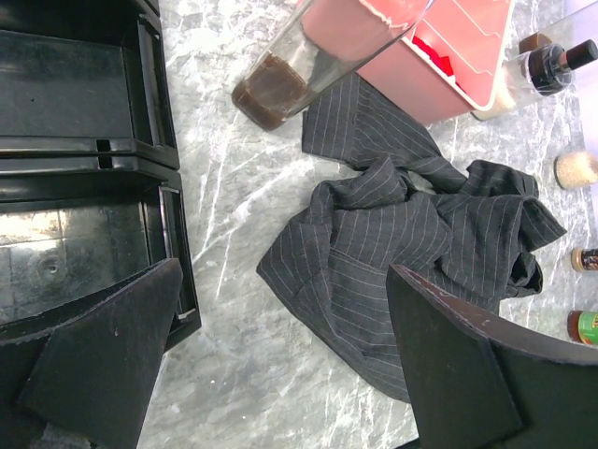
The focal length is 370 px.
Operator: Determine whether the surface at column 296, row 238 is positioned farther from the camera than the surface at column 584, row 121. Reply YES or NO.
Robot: NO
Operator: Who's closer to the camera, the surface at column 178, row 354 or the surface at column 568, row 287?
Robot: surface at column 178, row 354
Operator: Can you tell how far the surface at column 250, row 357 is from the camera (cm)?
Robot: 32
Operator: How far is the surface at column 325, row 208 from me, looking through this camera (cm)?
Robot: 34
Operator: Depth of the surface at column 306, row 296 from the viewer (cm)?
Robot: 31
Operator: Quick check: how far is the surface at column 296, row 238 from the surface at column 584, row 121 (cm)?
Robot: 72
